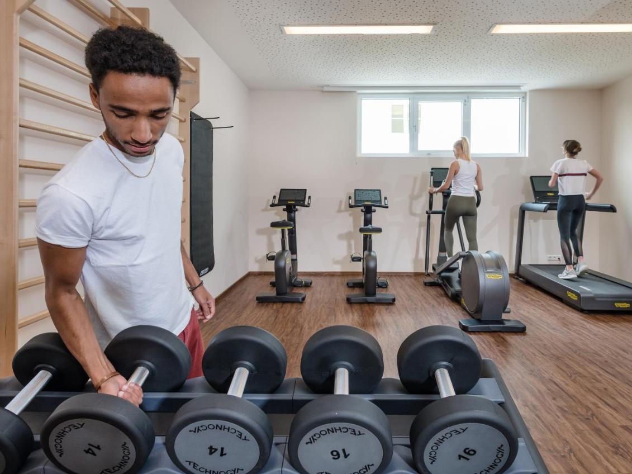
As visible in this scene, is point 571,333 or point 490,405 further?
point 571,333

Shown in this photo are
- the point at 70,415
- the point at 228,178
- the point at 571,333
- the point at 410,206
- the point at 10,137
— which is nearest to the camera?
the point at 70,415

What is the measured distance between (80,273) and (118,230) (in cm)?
11

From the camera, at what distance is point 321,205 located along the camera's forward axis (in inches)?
216

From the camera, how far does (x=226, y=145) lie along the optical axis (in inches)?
174

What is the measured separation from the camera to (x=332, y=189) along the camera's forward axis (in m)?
5.48

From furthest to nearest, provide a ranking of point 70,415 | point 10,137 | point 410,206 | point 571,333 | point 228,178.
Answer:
point 410,206, point 228,178, point 571,333, point 10,137, point 70,415

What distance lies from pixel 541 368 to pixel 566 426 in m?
0.69

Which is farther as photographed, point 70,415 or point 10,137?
point 10,137

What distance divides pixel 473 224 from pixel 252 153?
290 centimetres

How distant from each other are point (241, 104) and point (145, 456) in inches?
188

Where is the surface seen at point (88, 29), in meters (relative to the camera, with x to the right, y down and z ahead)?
(-1.09, -1.00, 2.06)

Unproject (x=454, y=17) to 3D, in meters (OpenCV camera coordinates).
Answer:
(1.05, -1.66, 3.13)

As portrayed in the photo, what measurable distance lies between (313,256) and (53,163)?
3995 millimetres

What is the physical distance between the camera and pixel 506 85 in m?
5.09

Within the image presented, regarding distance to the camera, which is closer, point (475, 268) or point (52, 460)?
point (52, 460)

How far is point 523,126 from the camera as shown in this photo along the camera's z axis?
5295 mm

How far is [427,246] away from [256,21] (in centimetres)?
303

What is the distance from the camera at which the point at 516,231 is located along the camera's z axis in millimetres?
5329

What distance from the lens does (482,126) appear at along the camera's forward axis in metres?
5.36

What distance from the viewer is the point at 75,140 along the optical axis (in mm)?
1970

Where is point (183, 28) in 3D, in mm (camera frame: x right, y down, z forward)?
(-1005, -1585, 3237)

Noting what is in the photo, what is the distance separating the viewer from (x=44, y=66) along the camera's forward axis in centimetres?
174
